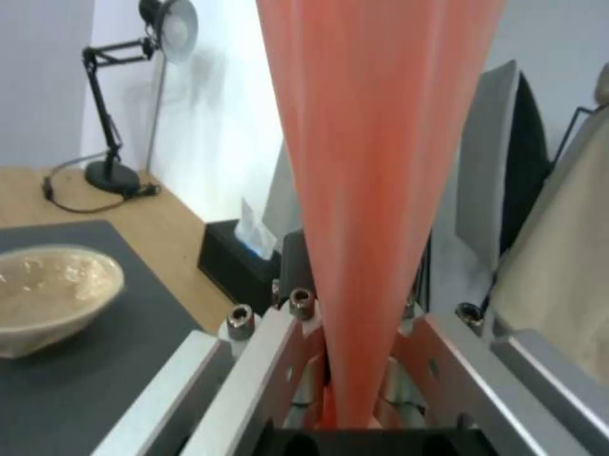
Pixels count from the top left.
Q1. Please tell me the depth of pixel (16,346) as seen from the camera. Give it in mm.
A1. 425 millimeters

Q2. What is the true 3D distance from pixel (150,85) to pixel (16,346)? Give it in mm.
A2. 822 millimeters

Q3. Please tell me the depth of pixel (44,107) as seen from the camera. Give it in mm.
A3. 1142 millimeters

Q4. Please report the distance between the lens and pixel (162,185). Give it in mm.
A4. 1105 millimeters

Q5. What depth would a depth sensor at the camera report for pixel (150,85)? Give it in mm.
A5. 1063 millimeters

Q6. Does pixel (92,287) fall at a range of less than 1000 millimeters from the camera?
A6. yes

